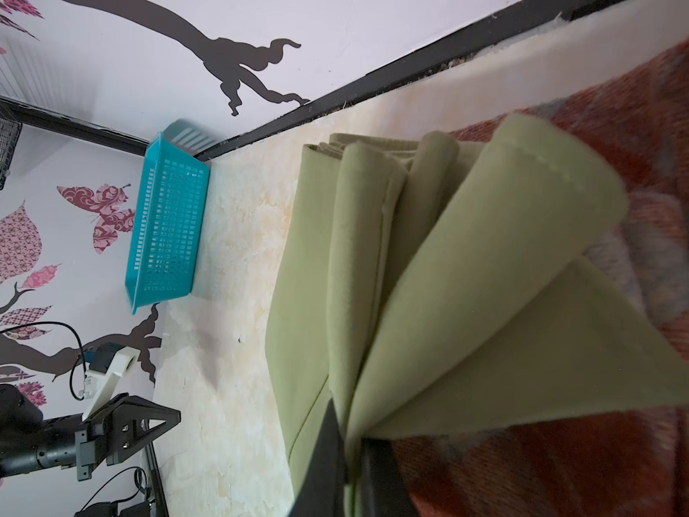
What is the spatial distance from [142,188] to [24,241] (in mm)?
268

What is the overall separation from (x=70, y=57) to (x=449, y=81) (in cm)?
57.6

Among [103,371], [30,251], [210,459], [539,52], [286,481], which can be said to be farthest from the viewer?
[30,251]

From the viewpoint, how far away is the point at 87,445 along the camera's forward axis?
387 mm

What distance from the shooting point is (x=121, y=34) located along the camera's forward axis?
1.217 ft

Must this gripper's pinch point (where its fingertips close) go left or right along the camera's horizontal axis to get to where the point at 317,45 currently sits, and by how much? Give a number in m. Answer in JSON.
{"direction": "left", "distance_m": 0.033}

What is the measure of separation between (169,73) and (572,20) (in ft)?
1.63

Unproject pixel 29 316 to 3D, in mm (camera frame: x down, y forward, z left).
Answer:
(130, 730, 756)

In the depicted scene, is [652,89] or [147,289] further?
[147,289]

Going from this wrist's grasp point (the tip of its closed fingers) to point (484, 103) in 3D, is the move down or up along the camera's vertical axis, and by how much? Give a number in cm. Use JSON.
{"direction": "up", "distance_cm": 14.4}

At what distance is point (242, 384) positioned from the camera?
0.42 metres

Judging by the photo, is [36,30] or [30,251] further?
[30,251]

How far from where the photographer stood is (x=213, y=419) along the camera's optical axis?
485mm

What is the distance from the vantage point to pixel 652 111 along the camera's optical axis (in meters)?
0.10

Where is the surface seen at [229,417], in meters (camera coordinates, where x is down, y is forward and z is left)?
(0.219, 0.442, 0.170)

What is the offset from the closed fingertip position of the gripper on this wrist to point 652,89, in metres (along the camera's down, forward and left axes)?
(-0.107, 0.006, -0.111)

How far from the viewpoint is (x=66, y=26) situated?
38.0 centimetres

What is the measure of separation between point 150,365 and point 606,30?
113.1cm

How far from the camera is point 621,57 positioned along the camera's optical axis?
13.1 centimetres

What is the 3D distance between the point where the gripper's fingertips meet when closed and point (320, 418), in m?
0.03

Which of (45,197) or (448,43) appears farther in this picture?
(45,197)

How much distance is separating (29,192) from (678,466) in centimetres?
105.5

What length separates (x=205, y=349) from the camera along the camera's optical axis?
557mm

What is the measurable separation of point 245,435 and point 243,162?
40.0 centimetres

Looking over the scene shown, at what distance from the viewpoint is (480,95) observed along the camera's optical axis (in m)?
0.19

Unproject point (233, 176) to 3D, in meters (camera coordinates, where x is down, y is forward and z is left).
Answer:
(-0.143, 0.546, 0.205)

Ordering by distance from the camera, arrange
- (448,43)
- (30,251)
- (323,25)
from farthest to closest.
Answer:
(30,251), (323,25), (448,43)
